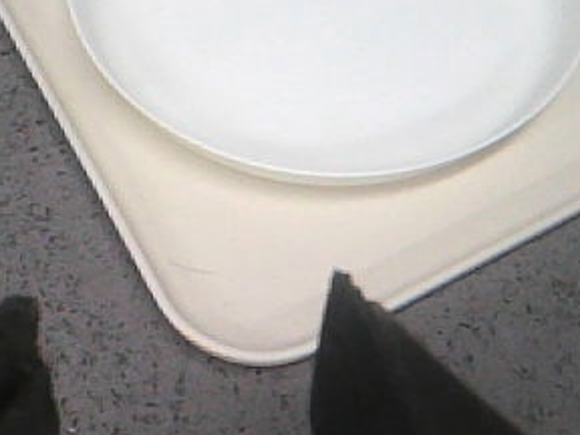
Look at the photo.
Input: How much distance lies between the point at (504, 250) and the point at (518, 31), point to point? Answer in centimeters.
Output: 8.6
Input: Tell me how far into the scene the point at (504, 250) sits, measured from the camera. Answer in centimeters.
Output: 30.9
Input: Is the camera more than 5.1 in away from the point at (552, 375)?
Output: Yes
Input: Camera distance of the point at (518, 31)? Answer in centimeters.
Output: 35.0
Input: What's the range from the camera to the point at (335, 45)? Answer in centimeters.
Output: 34.5
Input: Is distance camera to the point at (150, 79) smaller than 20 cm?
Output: No
